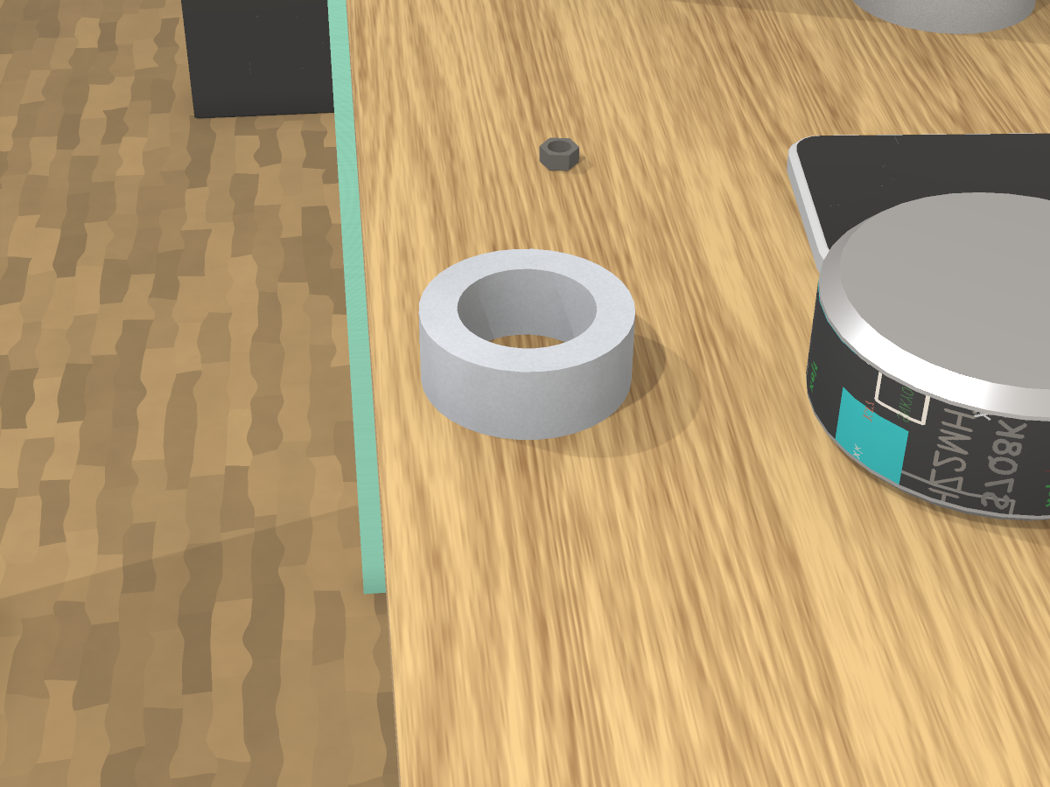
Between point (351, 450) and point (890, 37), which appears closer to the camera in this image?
point (890, 37)

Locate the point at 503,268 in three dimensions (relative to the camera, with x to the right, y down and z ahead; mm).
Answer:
(-5, -29, 420)

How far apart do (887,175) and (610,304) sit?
111mm

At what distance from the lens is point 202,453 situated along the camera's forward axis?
187.2cm

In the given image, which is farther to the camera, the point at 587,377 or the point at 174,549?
the point at 174,549

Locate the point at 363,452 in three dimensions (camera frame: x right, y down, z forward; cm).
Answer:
(-14.5, 5.3, 160.0)

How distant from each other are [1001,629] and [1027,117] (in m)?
0.218

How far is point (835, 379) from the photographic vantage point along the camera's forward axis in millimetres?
386

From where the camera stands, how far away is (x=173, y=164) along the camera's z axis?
7.699 ft

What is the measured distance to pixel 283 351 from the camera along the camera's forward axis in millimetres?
2017

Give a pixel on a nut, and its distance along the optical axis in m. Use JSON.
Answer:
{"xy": [559, 154], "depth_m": 0.491}

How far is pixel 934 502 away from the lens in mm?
378

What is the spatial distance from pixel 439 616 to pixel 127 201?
200.0 cm

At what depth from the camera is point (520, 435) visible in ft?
1.308

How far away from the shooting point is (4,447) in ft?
6.156

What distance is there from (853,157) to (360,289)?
103.4cm

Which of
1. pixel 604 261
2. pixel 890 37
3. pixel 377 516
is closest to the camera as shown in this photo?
pixel 604 261

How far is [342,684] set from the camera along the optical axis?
1.612 m
